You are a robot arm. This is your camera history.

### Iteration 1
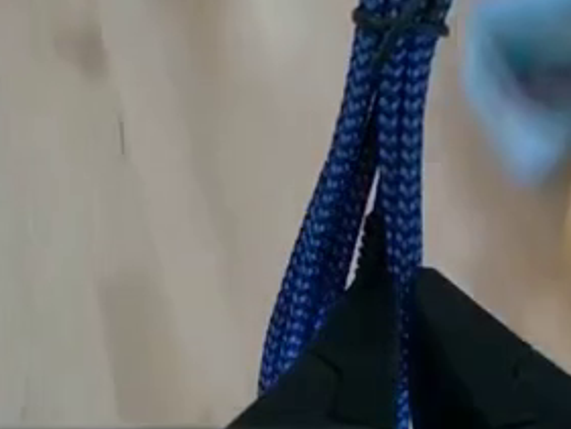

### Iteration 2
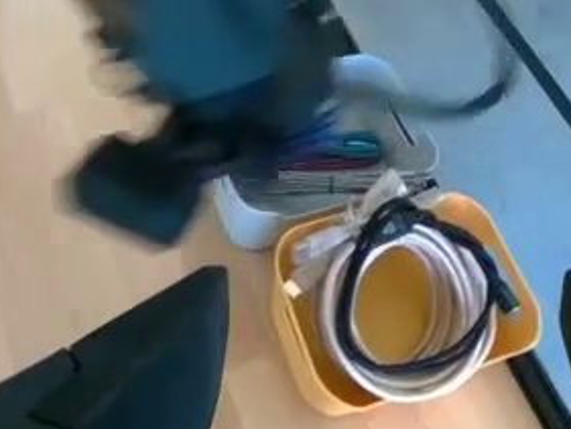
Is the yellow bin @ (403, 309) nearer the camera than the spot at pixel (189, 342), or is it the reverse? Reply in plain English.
The spot at pixel (189, 342) is in front.
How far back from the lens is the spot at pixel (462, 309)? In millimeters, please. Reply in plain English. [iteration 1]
About 86mm.
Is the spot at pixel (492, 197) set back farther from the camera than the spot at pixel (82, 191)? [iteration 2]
yep
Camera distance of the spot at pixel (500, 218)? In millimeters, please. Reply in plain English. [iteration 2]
About 1722mm from the camera.
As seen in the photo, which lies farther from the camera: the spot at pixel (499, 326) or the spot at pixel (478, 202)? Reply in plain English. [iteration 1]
The more distant is the spot at pixel (478, 202).
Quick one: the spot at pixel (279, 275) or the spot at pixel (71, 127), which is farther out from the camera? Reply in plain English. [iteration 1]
The spot at pixel (71, 127), by depth.
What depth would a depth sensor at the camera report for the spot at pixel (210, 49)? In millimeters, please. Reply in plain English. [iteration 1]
The camera is 592mm from the spot at pixel (210, 49).
